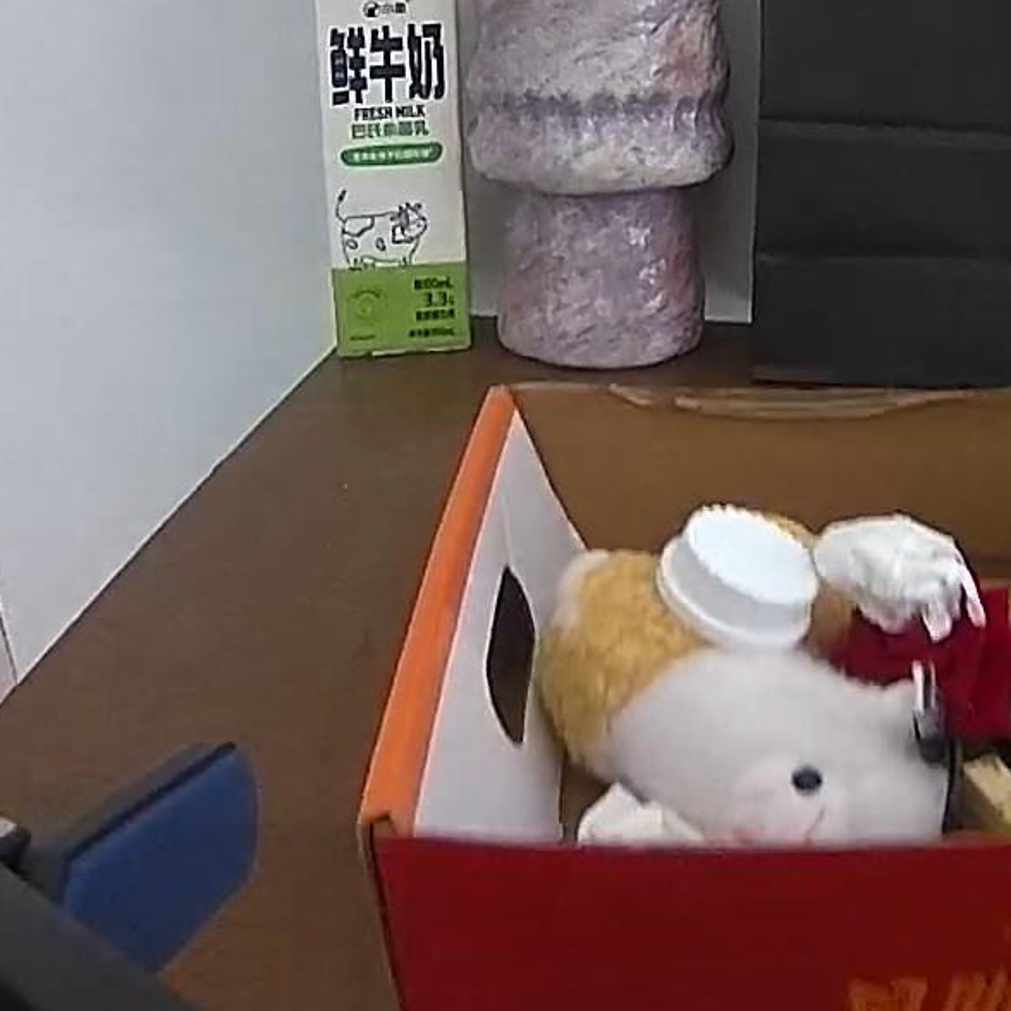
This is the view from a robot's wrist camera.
If the white cap at (740, 583) swapped spots with whatever lies at the centre of the frame, would the centre item head right or left?
Answer: right
If the red-and-orange cardboard box at (731, 961) were knocked straight sideways toward the farther of the photo's left and right edges, which edge would it head for, right or left?
Answer: left
